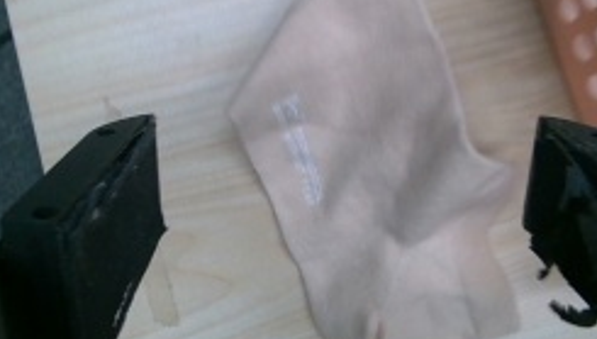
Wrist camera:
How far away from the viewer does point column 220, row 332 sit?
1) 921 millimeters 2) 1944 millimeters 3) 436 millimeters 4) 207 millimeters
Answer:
4
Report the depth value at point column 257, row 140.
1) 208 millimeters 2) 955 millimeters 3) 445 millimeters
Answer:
1
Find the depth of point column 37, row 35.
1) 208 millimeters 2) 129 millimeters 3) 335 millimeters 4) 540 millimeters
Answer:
1
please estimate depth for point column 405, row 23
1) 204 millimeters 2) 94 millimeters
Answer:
1
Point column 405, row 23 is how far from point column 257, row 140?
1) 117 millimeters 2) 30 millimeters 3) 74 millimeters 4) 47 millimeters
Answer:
3
